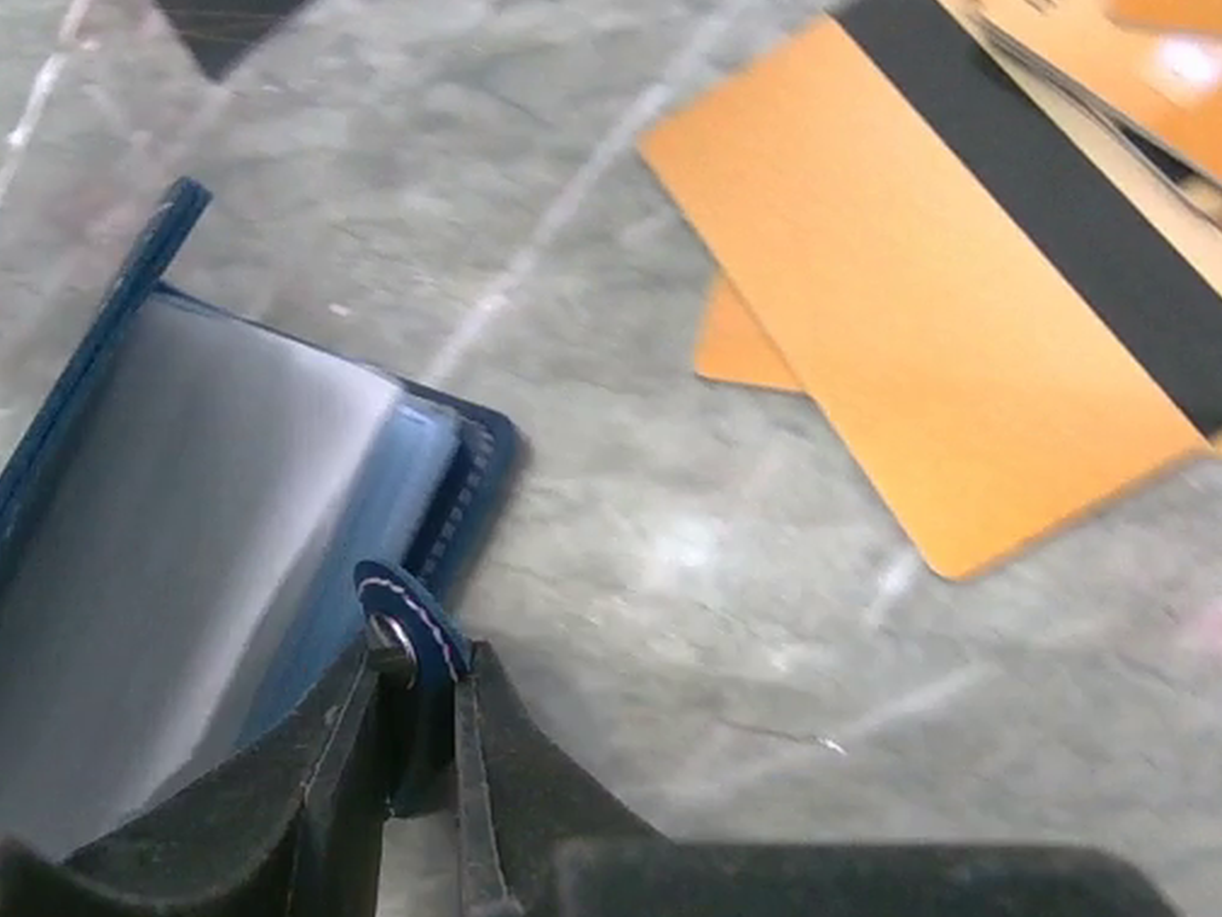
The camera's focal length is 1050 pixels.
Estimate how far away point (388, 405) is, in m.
0.169
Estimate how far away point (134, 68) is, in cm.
21.7
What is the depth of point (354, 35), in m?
0.198
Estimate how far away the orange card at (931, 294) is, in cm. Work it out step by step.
Real size ~ 5.3 cm
Edge pixels: (806, 384), (1131, 153)
Size in pixels = sqrt((1131 - 806)**2 + (384 - 153)**2) = 399 px
Depth = focal length * real size / size in pixels = 1050 * 5.3 / 399 = 13.9 cm
